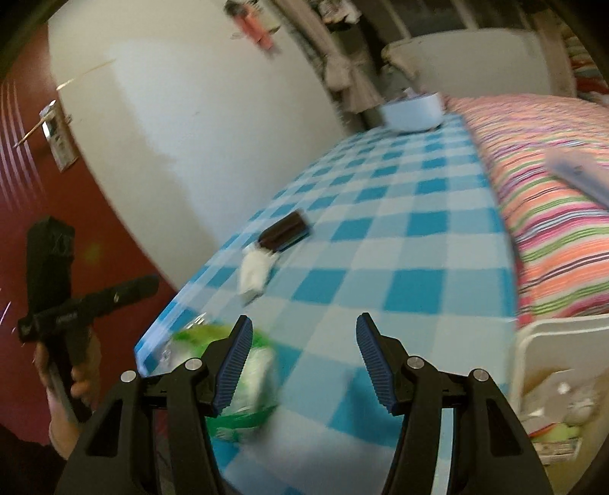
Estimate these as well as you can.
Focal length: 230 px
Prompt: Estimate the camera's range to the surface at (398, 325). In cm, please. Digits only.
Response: 18.3

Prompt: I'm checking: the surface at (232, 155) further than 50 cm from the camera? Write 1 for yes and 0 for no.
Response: 1

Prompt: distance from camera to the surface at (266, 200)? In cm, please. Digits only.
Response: 94.5

